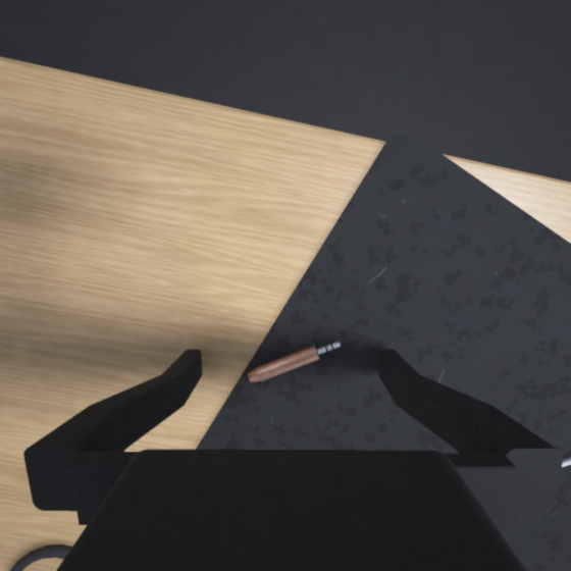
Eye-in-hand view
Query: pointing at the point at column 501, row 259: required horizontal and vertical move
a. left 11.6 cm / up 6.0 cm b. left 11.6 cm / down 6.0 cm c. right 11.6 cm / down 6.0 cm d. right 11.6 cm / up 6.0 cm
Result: d
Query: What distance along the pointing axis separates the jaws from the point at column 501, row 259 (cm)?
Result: 0.6 cm
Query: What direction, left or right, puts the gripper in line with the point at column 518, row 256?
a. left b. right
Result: b
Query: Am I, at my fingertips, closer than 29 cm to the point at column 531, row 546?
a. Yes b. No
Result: a
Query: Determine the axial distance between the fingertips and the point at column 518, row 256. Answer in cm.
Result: 0.6 cm
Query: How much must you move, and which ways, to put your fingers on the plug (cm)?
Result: right 0.0 cm / up 0.2 cm / back 0.4 cm
